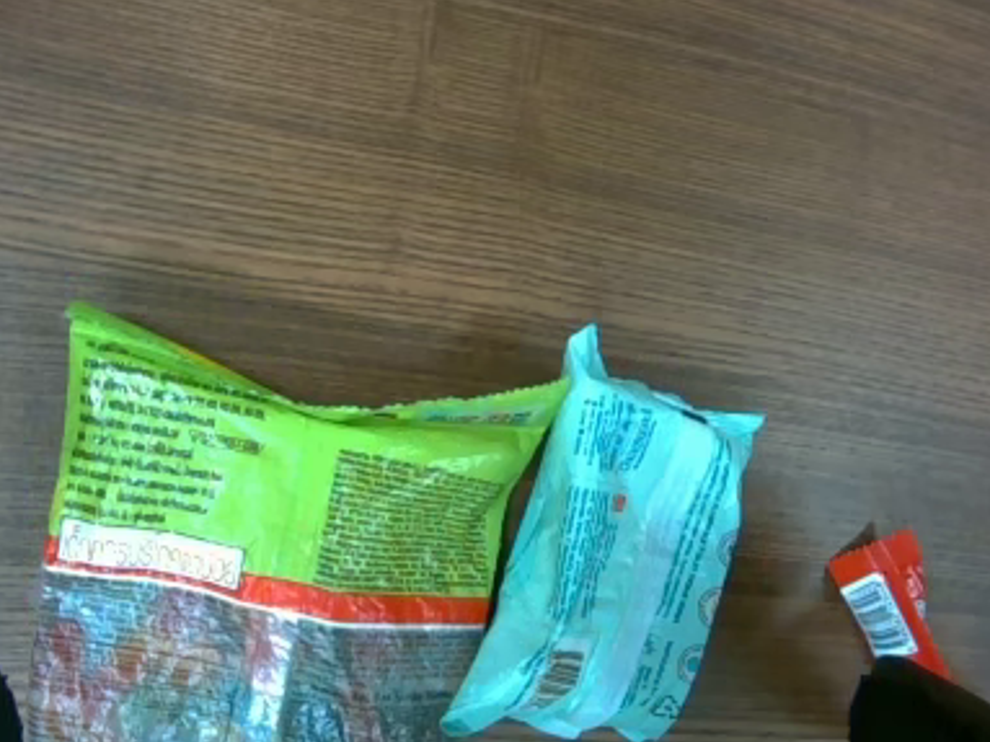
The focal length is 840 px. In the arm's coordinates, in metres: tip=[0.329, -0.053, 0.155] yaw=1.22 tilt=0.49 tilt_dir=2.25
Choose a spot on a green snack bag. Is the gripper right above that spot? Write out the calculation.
Green snack bag: pixel (272, 533)
Spot straight below the gripper: (300, 512)
Offset right in the picture ≈ -0.007 m
Offset up in the picture ≈ -0.006 m
Picture right, in the arm's axes = (cos(yaw), sin(yaw)) = (cos(1.22), sin(1.22)) = (0.344, 0.939)
Picture up, in the arm's axes = (-sin(yaw), cos(yaw)) = (-0.939, 0.344)
Move = offset right · picture right + offset up · picture up = -0.007 · (0.344, 0.939) + (-0.006) · (-0.939, 0.344) = (0.003, -0.009) m
Goal = tip + move = (0.329, -0.053) + (0.003, -0.009) = (0.332, -0.062) m
Length of the move = √(0.003² + (-0.009)²) = 0.009 m
Lined up (within 0.02 m)? 0.009 < 0.02, so yes
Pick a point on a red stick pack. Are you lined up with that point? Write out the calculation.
Red stick pack: pixel (877, 572)
Spot straight below the gripper: (300, 512)
Offset right in the picture ≈ 0.220 m
Offset up in the picture ≈ -0.036 m
Picture right, in the arm's axes = (cos(yaw), sin(yaw)) = (cos(1.22), sin(1.22)) = (0.344, 0.939)
Picture up, in the arm's axes = (-sin(yaw), cos(yaw)) = (-0.939, 0.344)
Move = offset right · picture right + offset up · picture up = 0.220 · (0.344, 0.939) + (-0.036) · (-0.939, 0.344) = (0.109, 0.194) m
Goal = tip + move = (0.329, -0.053) + (0.109, 0.194) = (0.438, 0.141) m
Length of the move = √(0.109² + 0.194²) = 0.223 m
Lined up (within 0.02 m)? 0.223 ≥ 0.02, so no
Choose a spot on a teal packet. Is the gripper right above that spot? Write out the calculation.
Teal packet: pixel (595, 642)
Spot straight below the gripper: (300, 512)
Offset right in the picture ≈ 0.085 m
Offset up in the picture ≈ -0.040 m
Picture right, in the arm's axes = (cos(yaw), sin(yaw)) = (cos(1.22), sin(1.22)) = (0.344, 0.939)
Picture up, in the arm's axes = (-sin(yaw), cos(yaw)) = (-0.939, 0.344)
Move = offset right · picture right + offset up · picture up = 0.085 · (0.344, 0.939) + (-0.040) · (-0.939, 0.344) = (0.067, 0.066) m
Goal = tip + move = (0.329, -0.053) + (0.067, 0.066) = (0.396, 0.013) m
Length of the move = √(0.067² + 0.066²) = 0.094 m
Lined up (within 0.02 m)? 0.094 ≥ 0.02, so no
